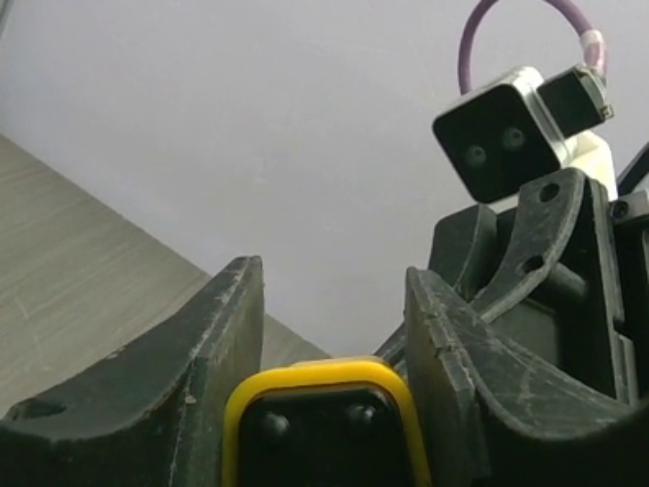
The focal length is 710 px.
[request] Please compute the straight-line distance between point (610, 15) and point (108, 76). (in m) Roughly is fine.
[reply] 0.61
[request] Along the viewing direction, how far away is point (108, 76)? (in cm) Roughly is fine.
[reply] 90
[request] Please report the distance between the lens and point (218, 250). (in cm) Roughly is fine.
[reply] 93
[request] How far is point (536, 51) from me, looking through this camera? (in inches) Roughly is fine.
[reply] 29
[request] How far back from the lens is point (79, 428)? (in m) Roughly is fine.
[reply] 0.07
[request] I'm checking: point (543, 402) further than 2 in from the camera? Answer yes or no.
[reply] Yes.
